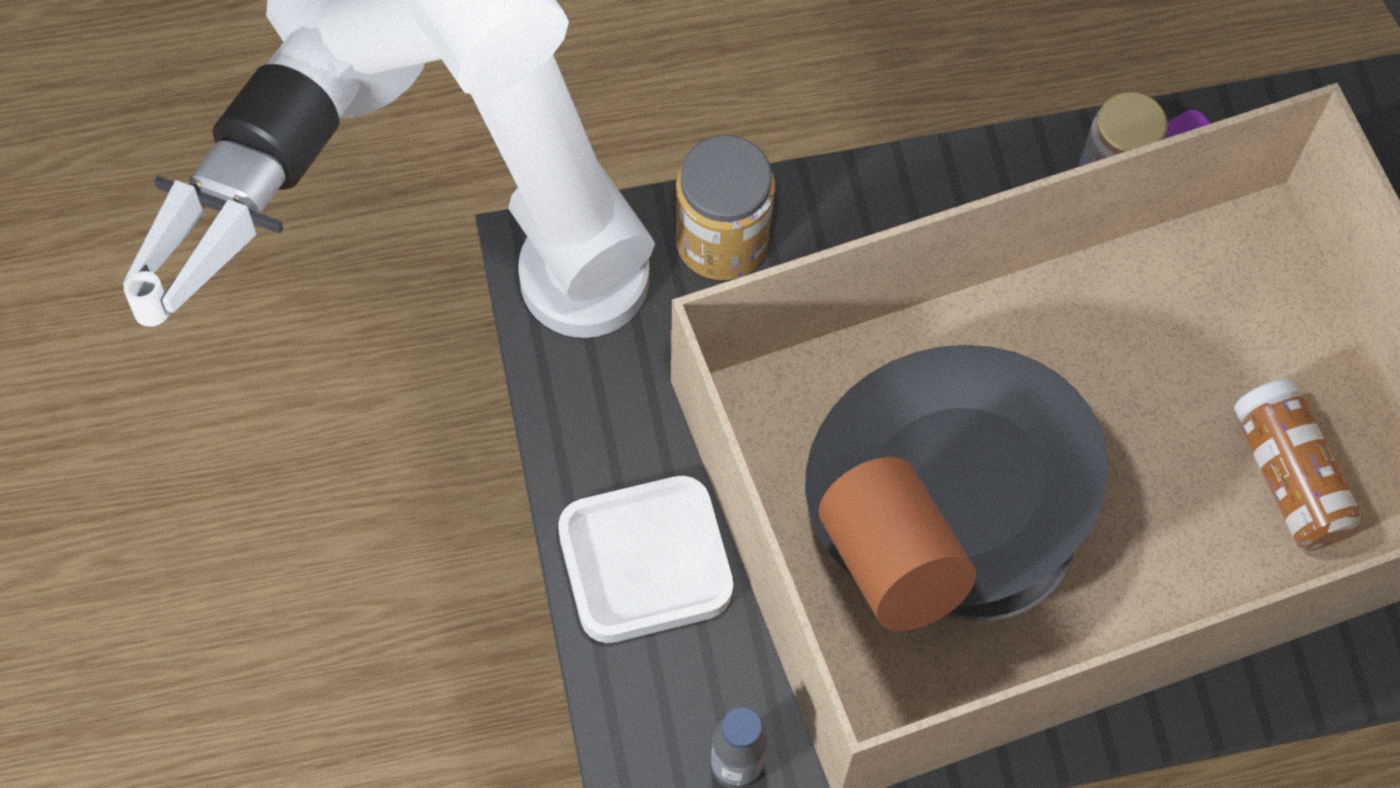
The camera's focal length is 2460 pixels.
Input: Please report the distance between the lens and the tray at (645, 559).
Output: Approximately 2.09 meters.
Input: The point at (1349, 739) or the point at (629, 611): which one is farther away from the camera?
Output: The point at (1349, 739).
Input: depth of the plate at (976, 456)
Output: Approximately 2.05 meters.
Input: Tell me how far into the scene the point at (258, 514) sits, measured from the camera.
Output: Approximately 2.74 meters.
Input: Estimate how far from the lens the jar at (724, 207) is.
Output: Approximately 2.08 meters.
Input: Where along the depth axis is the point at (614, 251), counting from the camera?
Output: Approximately 2.05 meters.
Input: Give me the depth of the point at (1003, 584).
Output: Approximately 1.97 meters.
